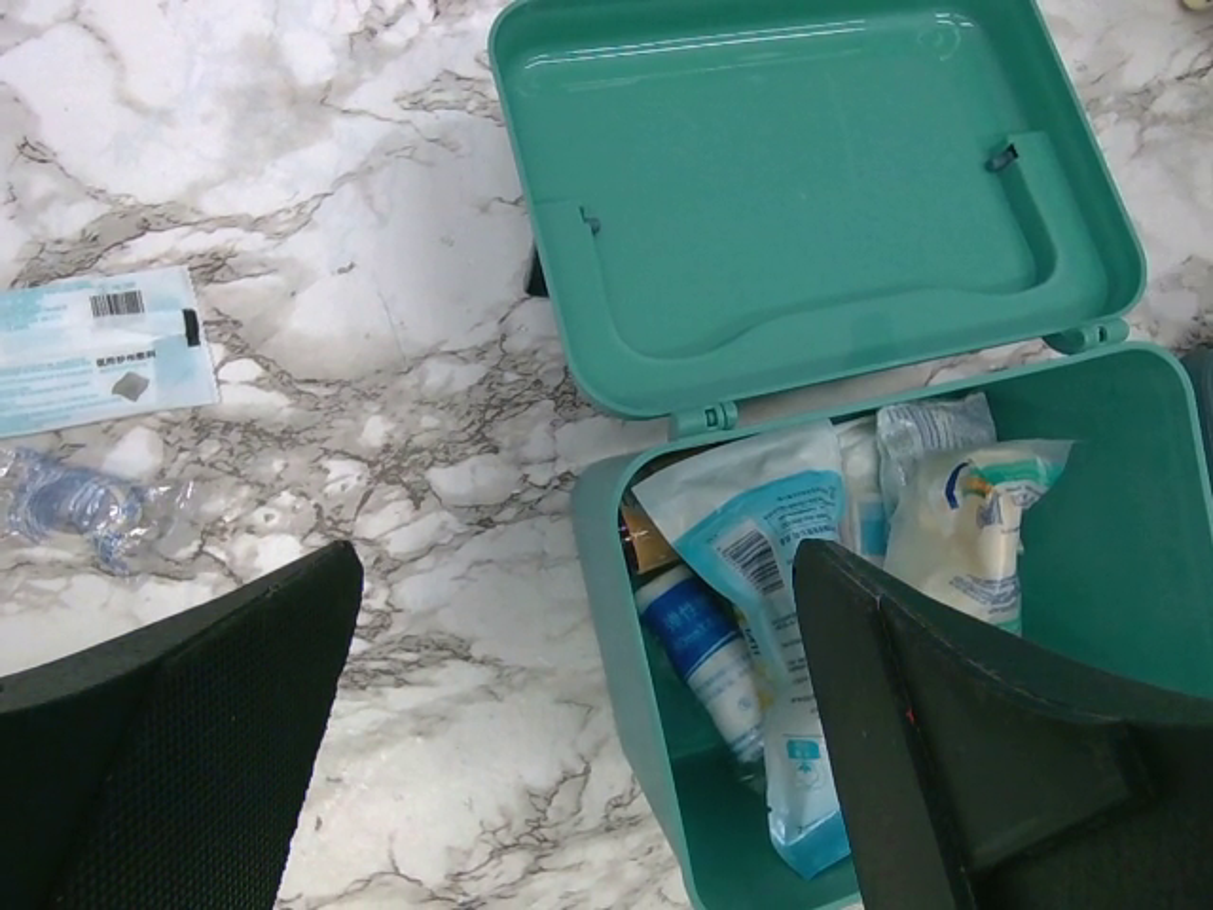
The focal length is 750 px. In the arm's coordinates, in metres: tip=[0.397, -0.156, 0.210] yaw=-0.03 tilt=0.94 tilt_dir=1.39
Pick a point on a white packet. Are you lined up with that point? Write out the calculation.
White packet: at (954, 539)
Spot straight below the gripper: (511, 526)
Error right in the image ≈ 0.157 m
Error up in the image ≈ -0.005 m
Image right, in the arm's axes = (cos(yaw), sin(yaw)) = (cos(-0.03), sin(-0.03)) = (1.000, -0.030)
Image up, in the arm's axes = (-sin(yaw), cos(yaw)) = (0.030, 1.000)
Move = error right × image right + error up × image up = 0.157 × (1.000, -0.030) + (-0.005) × (0.030, 1.000) = (0.157, -0.010) m
Goal = tip + move = (0.397, -0.156) + (0.157, -0.010) = (0.554, -0.166) m
Length of the move = √(0.157² + (-0.010)²) = 0.157 m
Lined up (within 0.02 m)? 0.157 ≥ 0.02, so no
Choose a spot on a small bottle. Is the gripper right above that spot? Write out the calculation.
Small bottle: at (706, 645)
Spot straight below the gripper: (511, 526)
Error right in the image ≈ 0.078 m
Error up in the image ≈ -0.050 m
Image right, in the arm's axes = (cos(yaw), sin(yaw)) = (cos(-0.03), sin(-0.03)) = (1.000, -0.030)
Image up, in the arm's axes = (-sin(yaw), cos(yaw)) = (0.030, 1.000)
Move = error right × image right + error up × image up = 0.078 × (1.000, -0.030) + (-0.050) × (0.030, 1.000) = (0.076, -0.052) m
Goal = tip + move = (0.397, -0.156) + (0.076, -0.052) = (0.473, -0.208) m
Length of the move = √(0.076² + (-0.052)²) = 0.092 m
Lined up (within 0.02 m)? 0.092 ≥ 0.02, so no
